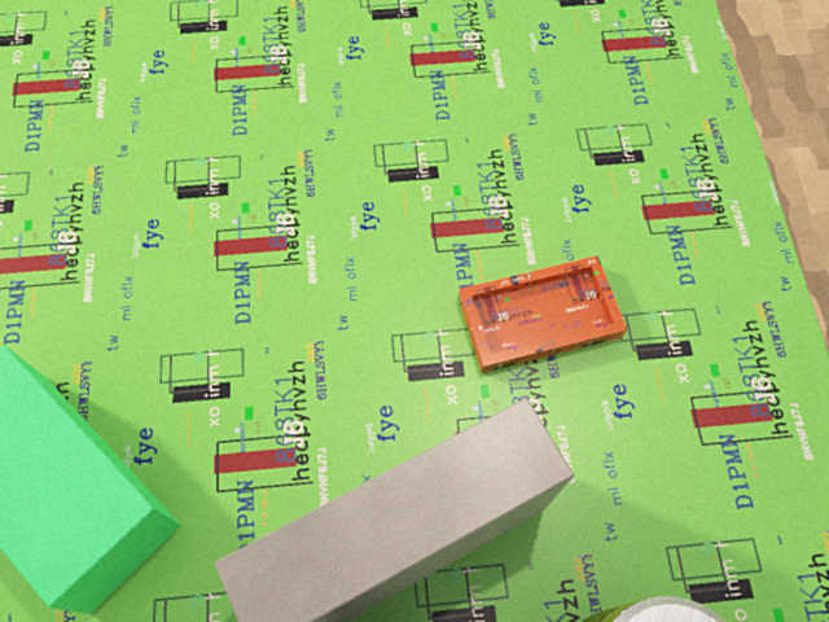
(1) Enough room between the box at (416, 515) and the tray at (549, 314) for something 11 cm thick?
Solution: Nope.
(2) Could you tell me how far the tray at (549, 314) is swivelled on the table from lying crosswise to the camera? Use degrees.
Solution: 15
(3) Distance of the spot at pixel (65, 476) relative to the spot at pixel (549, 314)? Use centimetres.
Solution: 32
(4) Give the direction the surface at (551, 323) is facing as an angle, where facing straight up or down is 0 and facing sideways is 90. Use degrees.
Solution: 0
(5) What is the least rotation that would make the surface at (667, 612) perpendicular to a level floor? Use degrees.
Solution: 90
